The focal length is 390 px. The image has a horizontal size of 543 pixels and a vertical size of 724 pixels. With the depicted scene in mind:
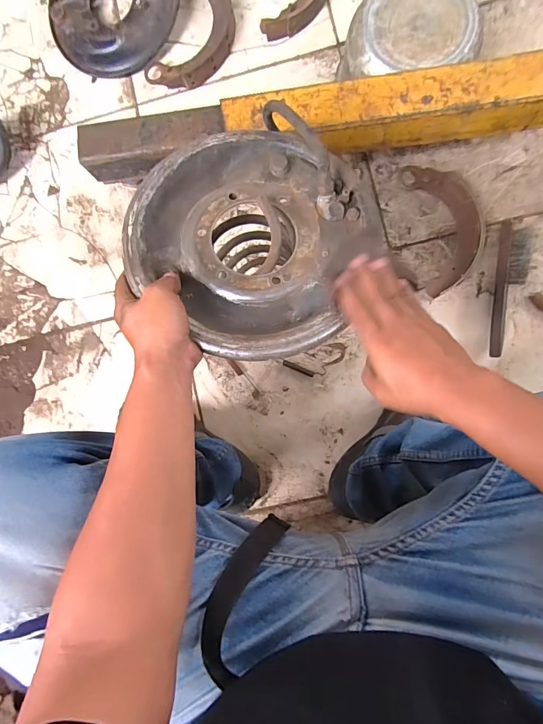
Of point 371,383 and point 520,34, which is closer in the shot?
point 371,383

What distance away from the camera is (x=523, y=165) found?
0.677 m

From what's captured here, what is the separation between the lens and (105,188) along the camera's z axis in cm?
76.6

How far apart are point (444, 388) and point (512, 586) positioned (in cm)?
16.0

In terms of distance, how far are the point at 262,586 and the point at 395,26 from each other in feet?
2.525

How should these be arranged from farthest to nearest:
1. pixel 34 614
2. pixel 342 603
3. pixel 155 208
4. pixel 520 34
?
pixel 520 34 → pixel 155 208 → pixel 342 603 → pixel 34 614

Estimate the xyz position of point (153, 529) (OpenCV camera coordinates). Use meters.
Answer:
(-0.084, 0.119, 0.277)

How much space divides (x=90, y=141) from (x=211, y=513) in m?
0.564

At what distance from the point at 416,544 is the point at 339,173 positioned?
0.387 meters

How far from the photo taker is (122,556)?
26.4 centimetres

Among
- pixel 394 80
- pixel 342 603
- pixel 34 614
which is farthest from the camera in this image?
pixel 394 80

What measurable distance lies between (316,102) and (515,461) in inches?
20.69

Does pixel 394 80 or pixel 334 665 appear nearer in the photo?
pixel 334 665

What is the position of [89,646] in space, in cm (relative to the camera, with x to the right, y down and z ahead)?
(-10.9, 17.1, 23.4)

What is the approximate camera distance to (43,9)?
0.780 m

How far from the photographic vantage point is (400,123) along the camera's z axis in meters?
0.555

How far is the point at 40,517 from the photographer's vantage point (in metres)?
0.289

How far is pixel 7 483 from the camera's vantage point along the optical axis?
0.928ft

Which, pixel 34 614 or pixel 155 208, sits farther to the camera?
pixel 155 208

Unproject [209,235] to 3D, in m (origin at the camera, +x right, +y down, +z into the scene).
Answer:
(-0.066, -0.136, 0.419)

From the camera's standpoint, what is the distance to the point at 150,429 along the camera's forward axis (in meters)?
0.310

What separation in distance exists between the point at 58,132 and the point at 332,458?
2.719 ft

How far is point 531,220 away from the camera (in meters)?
0.675
